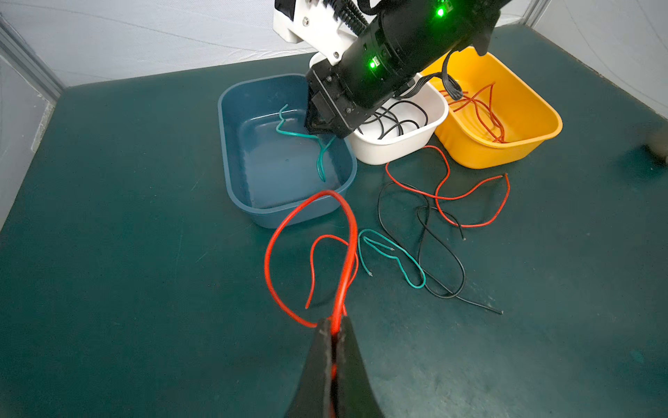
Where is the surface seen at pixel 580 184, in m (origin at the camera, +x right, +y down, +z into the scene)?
(0.402, -0.024, 0.370)

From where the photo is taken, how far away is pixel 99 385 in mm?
234

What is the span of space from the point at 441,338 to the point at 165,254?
0.350 meters

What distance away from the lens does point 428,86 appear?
1.257 ft

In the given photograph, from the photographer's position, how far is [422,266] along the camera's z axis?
300mm

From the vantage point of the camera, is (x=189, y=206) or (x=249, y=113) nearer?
(x=189, y=206)

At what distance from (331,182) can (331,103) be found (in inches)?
5.92

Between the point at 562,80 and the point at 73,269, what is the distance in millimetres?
927

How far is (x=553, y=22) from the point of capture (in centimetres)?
63.6

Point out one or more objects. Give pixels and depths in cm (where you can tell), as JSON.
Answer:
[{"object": "yellow bin", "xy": [506, 152], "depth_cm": 33.7}, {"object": "white bin", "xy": [397, 152], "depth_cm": 35.8}, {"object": "black cable", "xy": [451, 252]}, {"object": "red cable", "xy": [269, 253]}]

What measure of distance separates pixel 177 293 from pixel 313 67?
282 mm

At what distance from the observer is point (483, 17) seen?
147mm

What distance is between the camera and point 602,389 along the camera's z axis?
23.8 cm

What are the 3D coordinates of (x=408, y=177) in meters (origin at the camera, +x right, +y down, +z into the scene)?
(0.128, -0.036, 0.373)

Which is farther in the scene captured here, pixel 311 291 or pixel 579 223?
pixel 579 223

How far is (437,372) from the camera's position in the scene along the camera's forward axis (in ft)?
0.799

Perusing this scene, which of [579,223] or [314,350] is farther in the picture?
[579,223]

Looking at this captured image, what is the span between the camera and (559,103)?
0.474 metres
